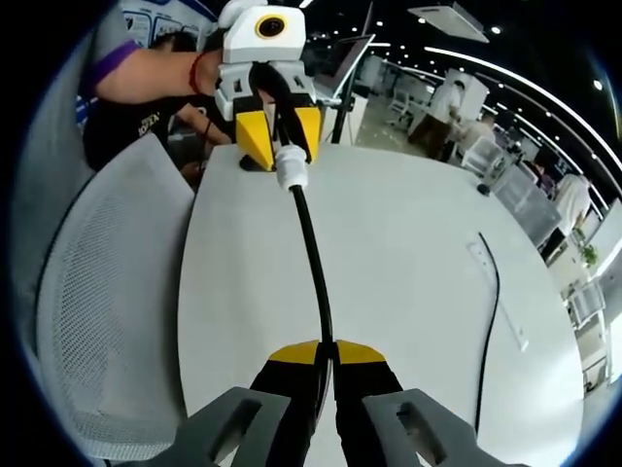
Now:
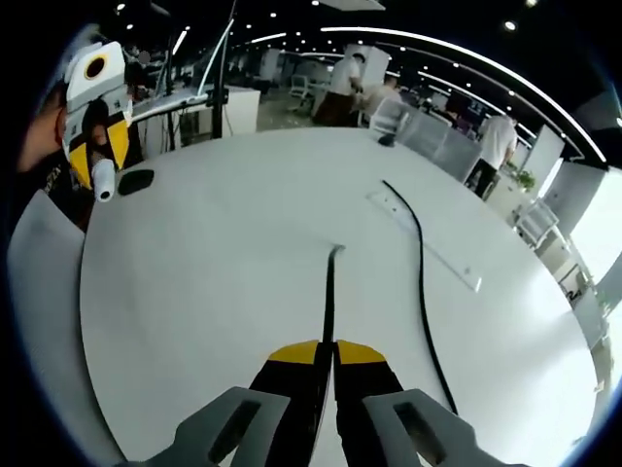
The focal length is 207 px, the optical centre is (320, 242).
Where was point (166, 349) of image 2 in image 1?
[292, 339]
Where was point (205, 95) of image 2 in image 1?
[339, 100]
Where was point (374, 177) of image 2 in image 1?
[472, 227]
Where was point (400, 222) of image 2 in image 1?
[486, 276]
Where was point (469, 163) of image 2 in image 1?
[547, 229]
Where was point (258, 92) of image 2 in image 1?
[365, 101]
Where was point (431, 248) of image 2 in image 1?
[502, 304]
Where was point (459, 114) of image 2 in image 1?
[545, 169]
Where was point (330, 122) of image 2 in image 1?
[424, 144]
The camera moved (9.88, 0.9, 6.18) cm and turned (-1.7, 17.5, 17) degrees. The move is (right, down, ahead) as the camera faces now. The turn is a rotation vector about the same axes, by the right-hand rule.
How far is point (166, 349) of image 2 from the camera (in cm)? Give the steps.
Same point in image 1: (292, 339)
Lens distortion: too large to triangulate
Depth by eye: about 15.2 cm
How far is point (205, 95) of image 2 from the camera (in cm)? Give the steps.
Same point in image 1: (339, 100)
Lens distortion: too large to triangulate
Depth by eye: about 39.5 cm
